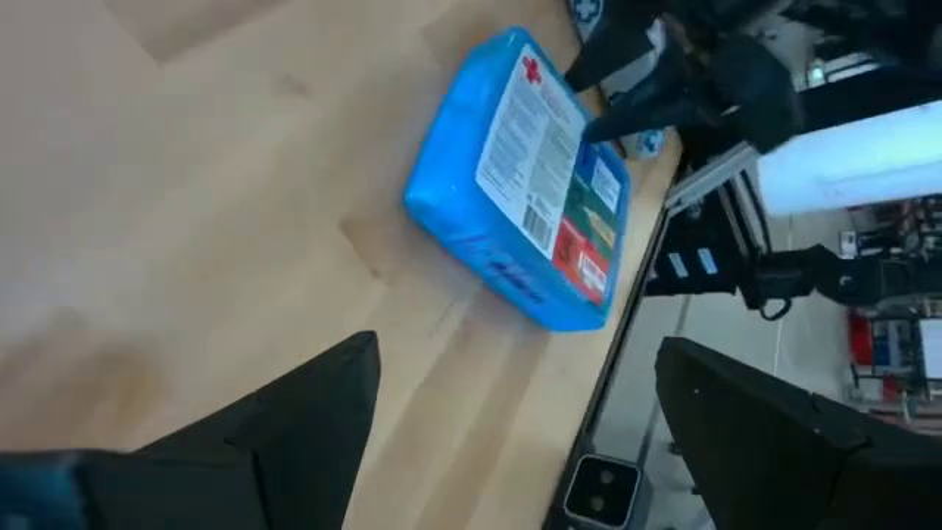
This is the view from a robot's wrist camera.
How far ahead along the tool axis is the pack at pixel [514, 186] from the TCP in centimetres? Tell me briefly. Something like 16.8 centimeters.
